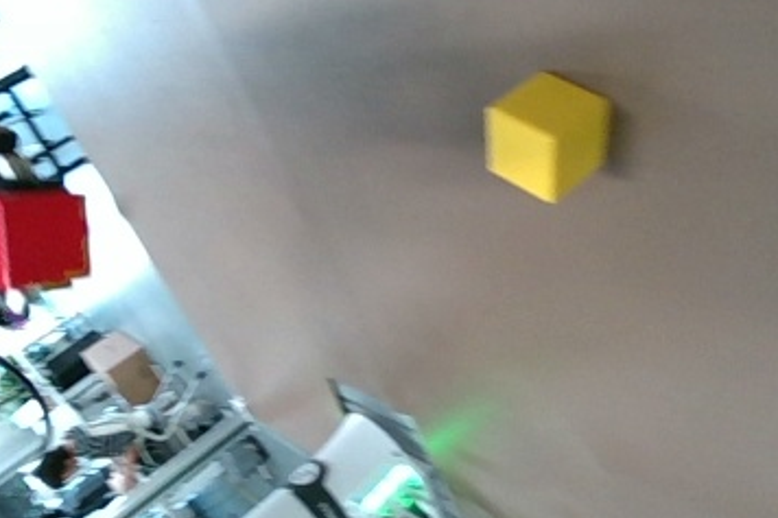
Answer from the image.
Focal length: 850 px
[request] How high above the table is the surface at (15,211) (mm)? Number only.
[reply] 297
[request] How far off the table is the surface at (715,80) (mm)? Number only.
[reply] 0
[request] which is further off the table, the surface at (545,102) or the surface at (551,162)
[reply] surface at (551,162)
